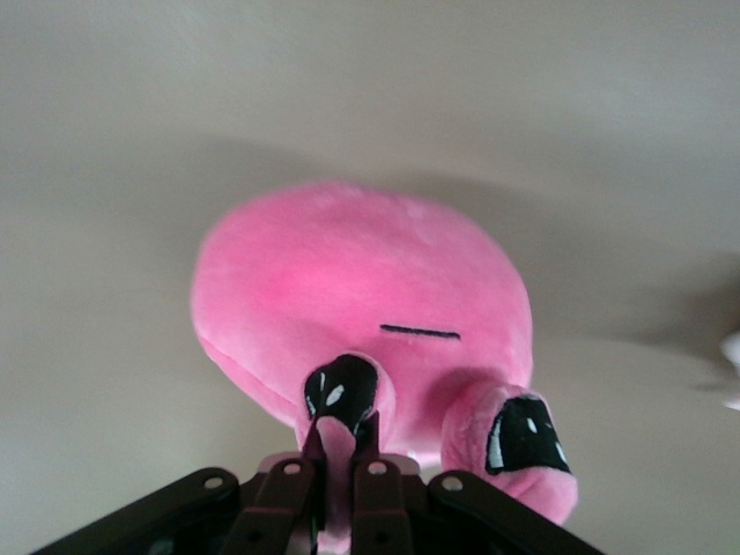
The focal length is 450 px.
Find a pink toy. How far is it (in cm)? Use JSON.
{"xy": [317, 272], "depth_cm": 19.1}
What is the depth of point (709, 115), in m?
0.383
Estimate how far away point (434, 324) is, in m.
0.178
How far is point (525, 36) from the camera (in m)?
0.361
